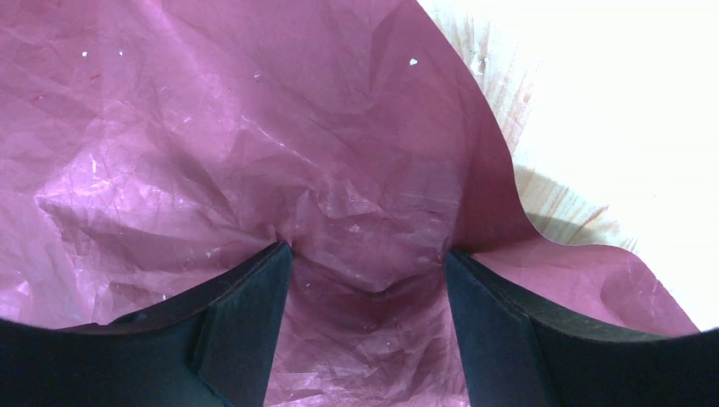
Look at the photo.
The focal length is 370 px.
<question>Estimate depth: the spot at <426, 197>. Give it in cm. Tell me briefly.</question>
<answer>Depth: 13.0 centimeters.</answer>
<question>Compute the depth difference, the spot at <412, 369> minus the spot at <210, 320>. Give it in cm. Tell me briefly.</question>
<answer>Roughly 7.8 centimeters.</answer>
<question>How far away does the spot at <527, 174> sit from the point where this was shot? Give it in cm. Tell me briefly.</question>
<answer>12.6 centimeters or so.</answer>
<question>distance from camera to the spot at <357, 304>? Give it in cm. Answer in a sentence.</question>
<answer>Its depth is about 14.9 centimeters.</answer>
<question>Tell me how far it is between the spot at <210, 320> and the spot at <527, 174>. Give it in cm. Tell me briefly.</question>
<answer>10.8 centimeters</answer>
<question>How far off is the spot at <300, 236> from the spot at <673, 291>? Give it in cm. Tell me briefly.</question>
<answer>About 14.5 centimeters.</answer>
<question>The spot at <426, 197> is how far from the spot at <412, 369>? Give it in cm. Tell me briefly.</question>
<answer>7.9 centimeters or so.</answer>
